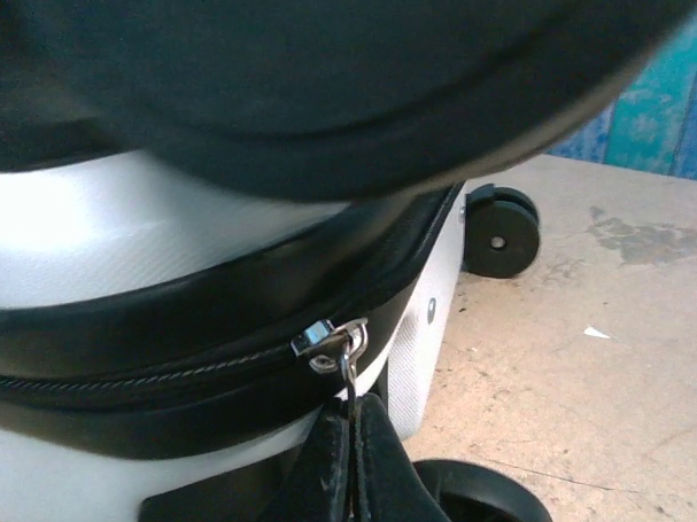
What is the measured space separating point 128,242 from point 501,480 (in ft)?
0.392

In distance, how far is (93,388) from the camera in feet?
0.273

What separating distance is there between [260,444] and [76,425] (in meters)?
0.037

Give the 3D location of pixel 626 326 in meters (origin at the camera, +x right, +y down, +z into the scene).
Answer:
(0.172, 0.041, 0.275)

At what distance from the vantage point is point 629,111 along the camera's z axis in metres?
0.565

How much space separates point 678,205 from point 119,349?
1.674 feet

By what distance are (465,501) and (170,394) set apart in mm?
90

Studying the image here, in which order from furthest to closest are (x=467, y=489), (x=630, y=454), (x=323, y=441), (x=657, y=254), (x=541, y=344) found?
(x=657, y=254) → (x=541, y=344) → (x=630, y=454) → (x=467, y=489) → (x=323, y=441)

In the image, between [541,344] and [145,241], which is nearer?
[145,241]

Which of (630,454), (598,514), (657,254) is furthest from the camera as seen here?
(657,254)

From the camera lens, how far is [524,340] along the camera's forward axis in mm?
268

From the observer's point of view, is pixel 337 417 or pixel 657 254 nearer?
pixel 337 417

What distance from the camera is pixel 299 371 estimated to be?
0.091 m

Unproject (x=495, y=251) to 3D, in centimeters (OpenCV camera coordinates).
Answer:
(10.5, -0.7, 31.9)

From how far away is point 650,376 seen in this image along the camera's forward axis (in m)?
0.236

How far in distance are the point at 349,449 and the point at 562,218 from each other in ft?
1.331

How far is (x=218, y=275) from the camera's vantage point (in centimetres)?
8.1

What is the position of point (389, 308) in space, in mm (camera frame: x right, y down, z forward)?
(10, 11, 106)

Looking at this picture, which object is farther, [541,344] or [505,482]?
[541,344]

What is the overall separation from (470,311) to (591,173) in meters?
0.339

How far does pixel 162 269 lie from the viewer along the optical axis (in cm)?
7.9

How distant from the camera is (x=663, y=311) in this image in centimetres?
28.6

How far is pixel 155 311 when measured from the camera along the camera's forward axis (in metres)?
0.079
